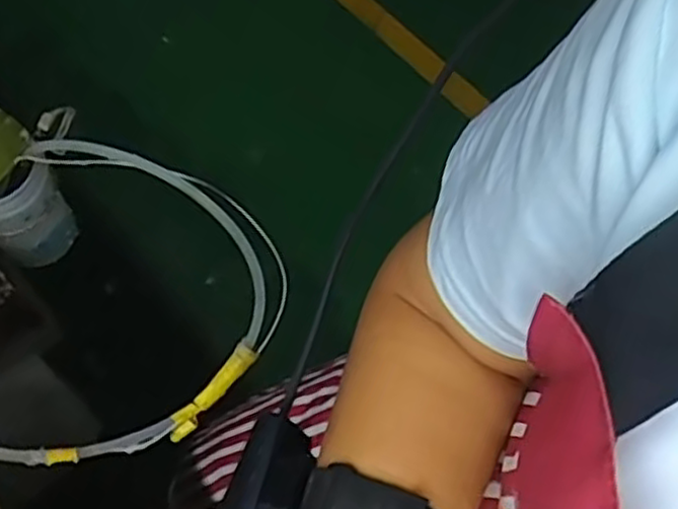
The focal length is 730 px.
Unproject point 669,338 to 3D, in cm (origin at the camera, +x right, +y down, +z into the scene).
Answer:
(8.3, 2.1, 18.8)

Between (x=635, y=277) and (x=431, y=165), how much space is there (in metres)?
1.303

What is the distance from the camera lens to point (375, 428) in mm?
315

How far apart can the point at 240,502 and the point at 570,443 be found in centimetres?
16.6

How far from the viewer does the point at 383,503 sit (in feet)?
0.964

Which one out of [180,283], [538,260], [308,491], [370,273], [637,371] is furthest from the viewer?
[370,273]

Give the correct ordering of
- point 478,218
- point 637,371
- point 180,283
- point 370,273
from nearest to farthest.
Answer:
point 637,371
point 478,218
point 180,283
point 370,273

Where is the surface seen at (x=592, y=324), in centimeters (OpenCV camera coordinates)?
(6.9, 1.9, 20.3)

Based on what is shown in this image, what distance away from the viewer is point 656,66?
20.3cm

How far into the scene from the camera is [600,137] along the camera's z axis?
220 millimetres

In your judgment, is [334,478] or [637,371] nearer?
[637,371]

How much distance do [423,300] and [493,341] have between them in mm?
45

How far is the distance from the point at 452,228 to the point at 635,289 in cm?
11.6

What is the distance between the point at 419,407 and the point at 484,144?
0.115 metres

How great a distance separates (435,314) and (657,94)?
0.157 metres

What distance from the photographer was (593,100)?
22.5cm

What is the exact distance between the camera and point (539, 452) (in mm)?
252

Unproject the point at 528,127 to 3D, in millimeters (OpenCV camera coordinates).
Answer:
(68, -46, 269)

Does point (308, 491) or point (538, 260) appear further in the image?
point (308, 491)

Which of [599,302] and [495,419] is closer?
[599,302]

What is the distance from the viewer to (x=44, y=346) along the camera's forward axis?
1.087 m

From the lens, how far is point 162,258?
3.773ft

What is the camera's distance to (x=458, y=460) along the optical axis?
0.314 meters
